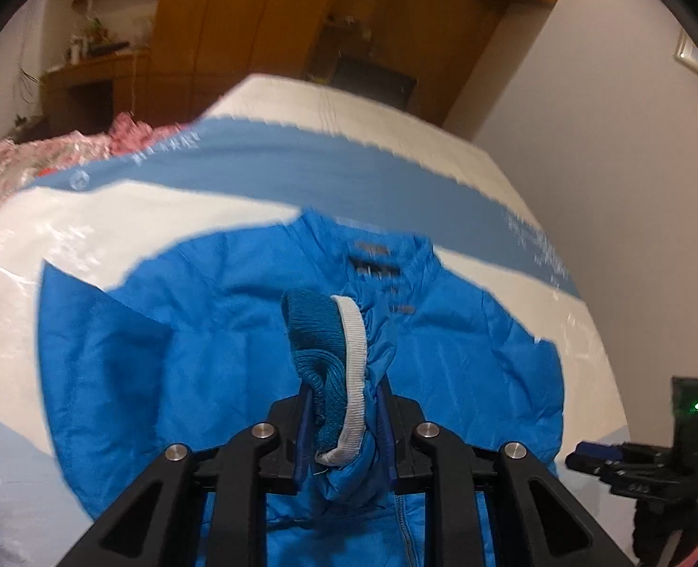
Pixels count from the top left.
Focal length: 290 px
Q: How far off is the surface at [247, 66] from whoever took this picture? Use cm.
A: 136.1 cm.
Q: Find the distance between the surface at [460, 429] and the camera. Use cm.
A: 24.0 cm.
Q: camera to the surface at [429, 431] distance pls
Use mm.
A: 73 mm.
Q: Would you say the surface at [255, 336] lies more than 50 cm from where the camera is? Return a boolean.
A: False
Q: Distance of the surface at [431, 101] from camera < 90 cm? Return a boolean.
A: False
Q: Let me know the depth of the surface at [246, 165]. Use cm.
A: 39.4 cm.
